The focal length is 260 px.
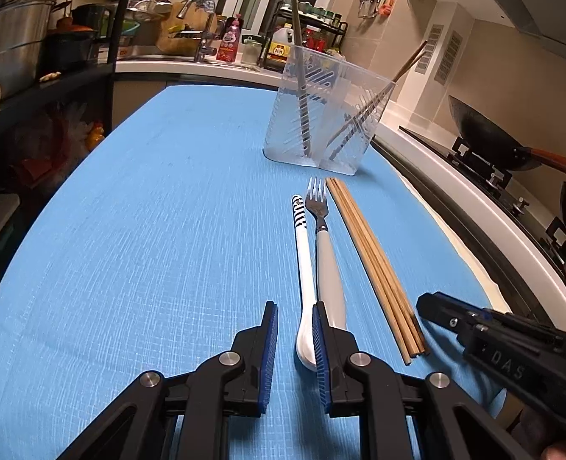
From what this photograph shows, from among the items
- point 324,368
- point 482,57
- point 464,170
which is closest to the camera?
point 324,368

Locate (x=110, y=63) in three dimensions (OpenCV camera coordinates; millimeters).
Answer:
(-599, -578, 608)

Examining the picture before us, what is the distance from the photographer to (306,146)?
33.4cm

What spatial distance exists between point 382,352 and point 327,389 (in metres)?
0.099

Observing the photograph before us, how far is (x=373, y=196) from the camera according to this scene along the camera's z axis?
0.328 meters

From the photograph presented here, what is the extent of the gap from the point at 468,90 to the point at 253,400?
1.312 metres

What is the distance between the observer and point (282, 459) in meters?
0.084

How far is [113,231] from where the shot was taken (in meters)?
0.167

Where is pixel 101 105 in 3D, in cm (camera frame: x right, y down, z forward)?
(-67.2, -46.5, 70.8)

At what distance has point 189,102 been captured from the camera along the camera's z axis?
0.483 meters

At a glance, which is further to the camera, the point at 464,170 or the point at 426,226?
the point at 464,170

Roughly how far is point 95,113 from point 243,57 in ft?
2.747

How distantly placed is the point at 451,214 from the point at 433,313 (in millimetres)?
328

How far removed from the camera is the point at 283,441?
0.092m

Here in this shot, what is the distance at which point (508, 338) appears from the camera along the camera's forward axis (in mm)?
79

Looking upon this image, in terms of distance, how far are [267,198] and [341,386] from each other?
208 millimetres

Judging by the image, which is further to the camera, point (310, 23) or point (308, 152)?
point (310, 23)

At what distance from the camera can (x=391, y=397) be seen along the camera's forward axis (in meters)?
0.055

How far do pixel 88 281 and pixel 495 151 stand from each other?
2.586 ft

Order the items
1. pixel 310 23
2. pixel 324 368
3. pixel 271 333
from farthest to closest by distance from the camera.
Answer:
pixel 310 23, pixel 271 333, pixel 324 368

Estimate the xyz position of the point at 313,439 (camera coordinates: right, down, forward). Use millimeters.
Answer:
(13, 101, 95)

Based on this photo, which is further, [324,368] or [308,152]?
[308,152]

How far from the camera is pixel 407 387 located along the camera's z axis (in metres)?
0.062
